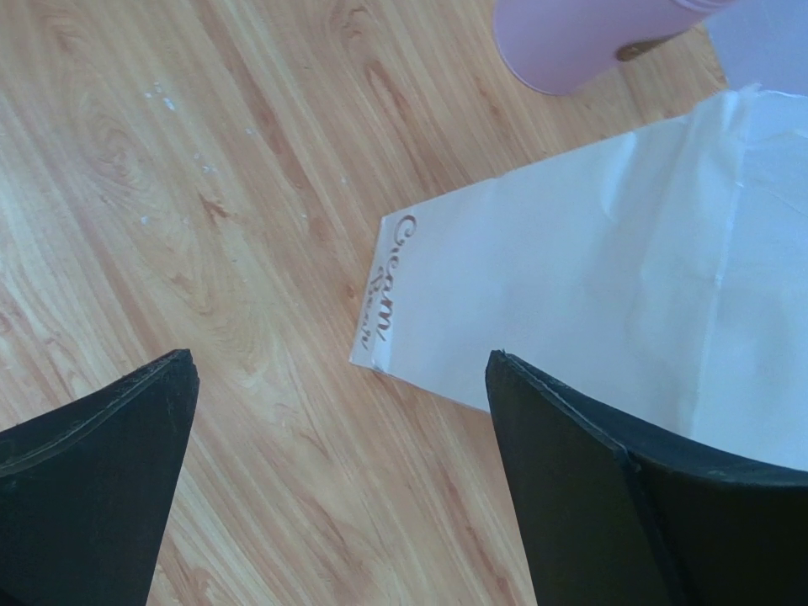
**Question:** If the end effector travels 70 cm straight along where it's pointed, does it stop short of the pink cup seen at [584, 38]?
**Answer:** no

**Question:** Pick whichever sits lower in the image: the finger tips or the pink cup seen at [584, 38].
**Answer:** The finger tips are lower in the image.

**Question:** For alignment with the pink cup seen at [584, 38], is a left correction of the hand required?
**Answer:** no

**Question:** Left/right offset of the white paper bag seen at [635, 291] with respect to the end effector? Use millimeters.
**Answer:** Should be 90 mm right.

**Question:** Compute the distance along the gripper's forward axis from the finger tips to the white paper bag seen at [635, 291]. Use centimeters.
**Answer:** Something like 2.6 cm.

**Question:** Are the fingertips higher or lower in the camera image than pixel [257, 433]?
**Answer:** In the camera image, the fingertips appear higher than pixel [257, 433].

